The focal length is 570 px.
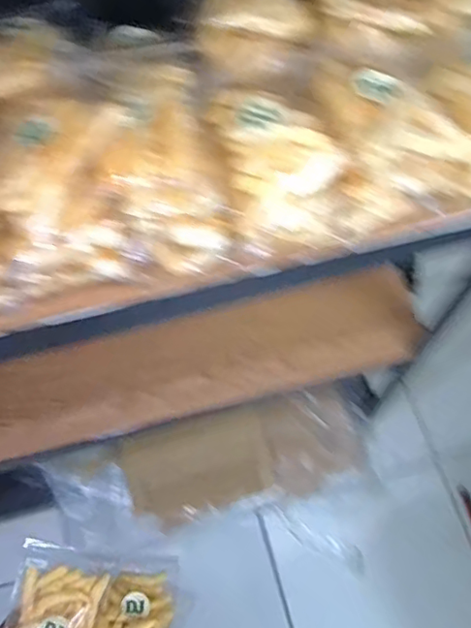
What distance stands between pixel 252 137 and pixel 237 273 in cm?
10.9

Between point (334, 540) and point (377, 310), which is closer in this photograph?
point (377, 310)

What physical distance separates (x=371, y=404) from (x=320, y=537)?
30.5 centimetres

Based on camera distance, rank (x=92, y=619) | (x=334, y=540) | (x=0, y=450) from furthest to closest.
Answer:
(x=334, y=540) > (x=0, y=450) > (x=92, y=619)

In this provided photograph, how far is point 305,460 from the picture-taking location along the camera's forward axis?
105.5 centimetres

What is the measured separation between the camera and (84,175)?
403 mm

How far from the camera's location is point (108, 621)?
565 millimetres

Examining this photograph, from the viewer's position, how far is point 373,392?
44.40 inches

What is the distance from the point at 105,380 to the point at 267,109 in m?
0.538

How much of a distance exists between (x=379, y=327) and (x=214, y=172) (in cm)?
49.8

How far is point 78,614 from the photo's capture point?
1.819 feet

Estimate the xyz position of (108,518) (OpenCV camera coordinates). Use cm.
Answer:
(-25.1, 40.5, 111.7)

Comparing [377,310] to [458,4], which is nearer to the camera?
[458,4]

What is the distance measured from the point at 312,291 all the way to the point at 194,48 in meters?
0.449

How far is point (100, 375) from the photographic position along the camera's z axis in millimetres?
841

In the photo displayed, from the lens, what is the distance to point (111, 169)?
1.331 ft

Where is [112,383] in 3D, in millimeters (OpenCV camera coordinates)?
(-180, 102, 838)

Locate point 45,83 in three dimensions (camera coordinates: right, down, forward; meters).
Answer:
(-0.143, -0.173, 0.432)

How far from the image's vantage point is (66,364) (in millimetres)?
845

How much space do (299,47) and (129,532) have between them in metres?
0.973

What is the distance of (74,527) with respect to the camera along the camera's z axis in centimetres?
111.1

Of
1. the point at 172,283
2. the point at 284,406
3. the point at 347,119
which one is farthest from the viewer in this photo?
the point at 284,406

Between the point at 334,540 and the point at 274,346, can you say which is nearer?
the point at 274,346
